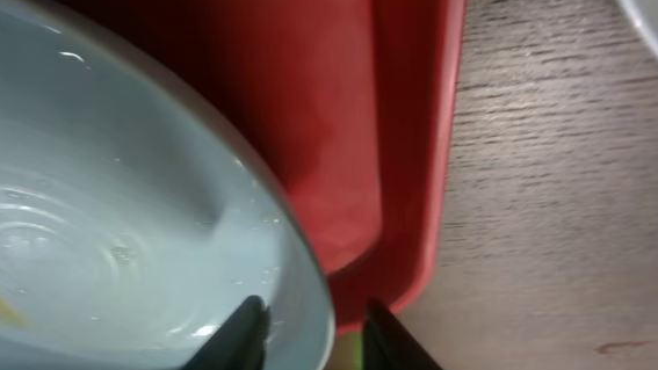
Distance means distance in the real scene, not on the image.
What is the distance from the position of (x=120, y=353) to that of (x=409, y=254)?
12.1 cm

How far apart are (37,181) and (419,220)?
0.098 m

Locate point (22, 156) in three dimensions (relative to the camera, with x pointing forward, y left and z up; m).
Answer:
(0.086, 0.074, 0.007)

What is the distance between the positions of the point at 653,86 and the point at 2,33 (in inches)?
5.45

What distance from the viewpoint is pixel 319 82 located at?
0.085 m

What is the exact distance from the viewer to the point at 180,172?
3.52 inches

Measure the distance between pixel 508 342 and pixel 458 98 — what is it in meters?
0.151

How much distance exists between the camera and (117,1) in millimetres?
73

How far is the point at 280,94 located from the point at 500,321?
15.0 centimetres

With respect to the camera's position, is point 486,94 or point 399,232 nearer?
point 486,94

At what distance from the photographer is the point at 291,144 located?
0.320 ft

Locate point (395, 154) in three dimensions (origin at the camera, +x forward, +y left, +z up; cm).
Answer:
(9.4, -1.6, 0.8)

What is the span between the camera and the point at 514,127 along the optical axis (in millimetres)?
99

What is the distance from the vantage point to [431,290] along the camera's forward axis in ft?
0.513

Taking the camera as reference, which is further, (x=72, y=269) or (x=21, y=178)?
(x=72, y=269)

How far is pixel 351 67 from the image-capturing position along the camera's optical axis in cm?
8.2

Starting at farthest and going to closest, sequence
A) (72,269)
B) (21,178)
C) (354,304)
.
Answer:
(354,304) > (72,269) > (21,178)

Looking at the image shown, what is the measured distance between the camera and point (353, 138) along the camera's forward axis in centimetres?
9.6

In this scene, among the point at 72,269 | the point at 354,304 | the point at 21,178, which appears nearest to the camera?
the point at 21,178

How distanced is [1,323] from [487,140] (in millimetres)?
179

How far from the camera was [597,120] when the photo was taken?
0.097 m

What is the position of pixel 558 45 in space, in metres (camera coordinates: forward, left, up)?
(0.083, -0.050, 0.030)
